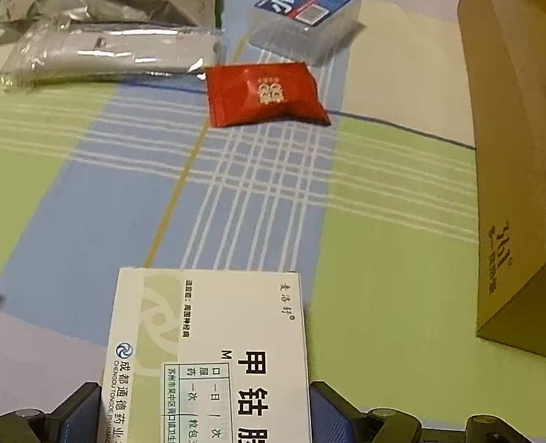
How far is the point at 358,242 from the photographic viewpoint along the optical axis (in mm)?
221

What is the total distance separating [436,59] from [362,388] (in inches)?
10.32

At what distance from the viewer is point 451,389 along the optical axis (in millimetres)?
179

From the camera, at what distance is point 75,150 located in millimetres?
244

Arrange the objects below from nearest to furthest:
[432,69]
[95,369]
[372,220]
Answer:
[95,369] < [372,220] < [432,69]

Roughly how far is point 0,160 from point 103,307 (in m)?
0.125

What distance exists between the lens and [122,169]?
23.7cm

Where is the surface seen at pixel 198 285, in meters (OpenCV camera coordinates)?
(-0.023, 0.020, 0.144)

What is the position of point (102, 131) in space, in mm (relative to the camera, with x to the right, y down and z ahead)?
(-98, -55, 254)

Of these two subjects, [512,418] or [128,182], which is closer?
[512,418]

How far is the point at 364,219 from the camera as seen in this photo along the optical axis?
0.230 m

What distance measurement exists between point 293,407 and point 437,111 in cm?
23.4

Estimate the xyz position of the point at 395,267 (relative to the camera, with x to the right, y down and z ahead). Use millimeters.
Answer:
(59, 21, 214)

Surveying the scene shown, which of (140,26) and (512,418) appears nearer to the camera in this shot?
(512,418)

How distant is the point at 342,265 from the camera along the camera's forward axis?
0.212m

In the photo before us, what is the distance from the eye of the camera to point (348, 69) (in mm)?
305

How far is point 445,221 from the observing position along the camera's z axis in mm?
235

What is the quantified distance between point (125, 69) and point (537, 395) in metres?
0.298

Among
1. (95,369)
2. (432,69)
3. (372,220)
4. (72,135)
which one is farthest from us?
(432,69)

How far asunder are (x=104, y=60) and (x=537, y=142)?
0.255 meters

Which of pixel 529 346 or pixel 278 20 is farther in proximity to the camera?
pixel 278 20

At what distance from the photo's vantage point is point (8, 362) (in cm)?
16.7

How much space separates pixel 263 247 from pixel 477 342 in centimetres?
11.0
